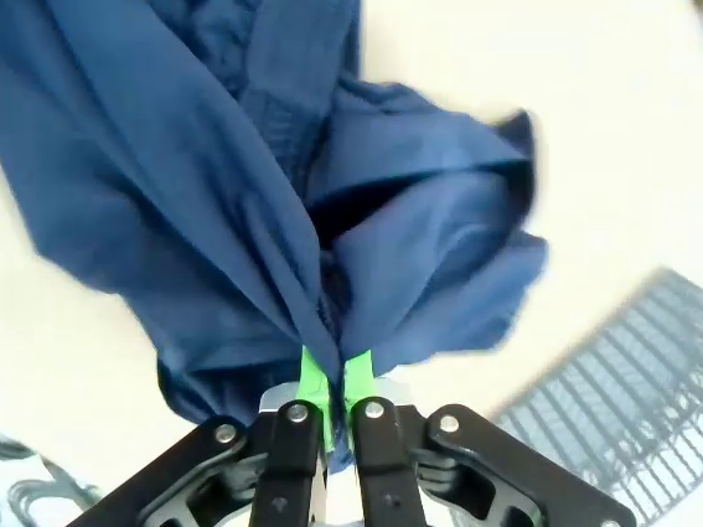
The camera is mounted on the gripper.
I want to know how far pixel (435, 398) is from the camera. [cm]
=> Roughly 32.8 cm
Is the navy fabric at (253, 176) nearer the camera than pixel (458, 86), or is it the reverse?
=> The navy fabric at (253, 176)
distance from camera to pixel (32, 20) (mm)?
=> Roughly 144 mm
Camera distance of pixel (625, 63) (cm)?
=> Roughly 22.9 cm
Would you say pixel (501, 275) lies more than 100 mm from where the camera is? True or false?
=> True
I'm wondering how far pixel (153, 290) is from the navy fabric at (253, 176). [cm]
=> Roughly 7.7 cm
